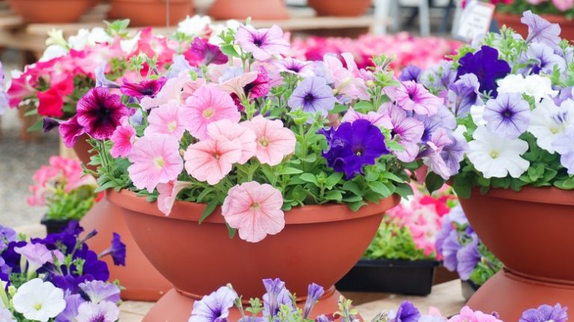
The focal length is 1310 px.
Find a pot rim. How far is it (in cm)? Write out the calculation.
Pixel: (217, 218)
Opposite edges: (107, 198), (392, 207)
Size in pixels = √((392 − 107)² + (207 − 198)²) = 285 px
Physical size ≈ 33.5 cm
Distance from the camera = focal length × physical size ÷ size in pixels = 1310 × 33.5 ÷ 285 = 154.0 cm
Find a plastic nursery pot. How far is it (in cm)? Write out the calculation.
Pixel: (390, 276)
Opposite edges: (337, 282), (433, 275)
Size in pixels = √((433 − 337)² + (282 − 275)²) = 96 px
Physical size ≈ 15.1 cm
Distance from the camera = focal length × physical size ÷ size in pixels = 1310 × 15.1 ÷ 96 = 206.1 cm
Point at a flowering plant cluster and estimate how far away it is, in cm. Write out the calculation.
Pixel: (260, 132)
Opposite edges: (60, 126), (451, 135)
Size in pixels = √((451 − 60)² + (135 − 126)²) = 391 px
Physical size ≈ 46.3 cm
Distance from the camera = focal length × physical size ÷ size in pixels = 1310 × 46.3 ÷ 391 = 155.1 cm
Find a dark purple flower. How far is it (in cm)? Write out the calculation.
Pixel: (354, 147)
Opposite edges: (326, 161), (382, 133)
Size in pixels = √((382 − 326)² + (161 − 133)²) = 63 px
Physical size ≈ 7.1 cm
Distance from the camera = focal length × physical size ÷ size in pixels = 1310 × 7.1 ÷ 63 = 147.6 cm
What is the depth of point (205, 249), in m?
1.558
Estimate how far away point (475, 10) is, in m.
2.594
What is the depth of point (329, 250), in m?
1.567
